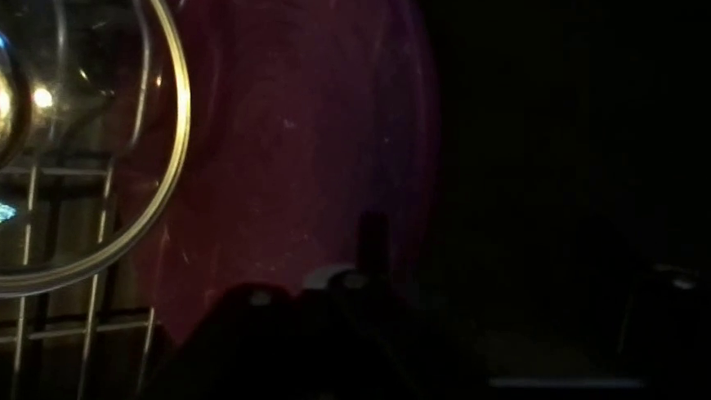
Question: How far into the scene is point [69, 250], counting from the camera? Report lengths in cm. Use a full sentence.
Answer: The camera is separated from point [69, 250] by 28.9 centimetres.

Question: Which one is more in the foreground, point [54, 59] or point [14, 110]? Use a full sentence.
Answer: Measured from the camera, the closer of point [54, 59] and point [14, 110] is point [14, 110].

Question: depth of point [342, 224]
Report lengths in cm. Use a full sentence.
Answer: The distance between the camera and point [342, 224] comes out to 21.2 centimetres.

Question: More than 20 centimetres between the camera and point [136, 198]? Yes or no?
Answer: Yes

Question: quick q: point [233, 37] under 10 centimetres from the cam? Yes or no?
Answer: No

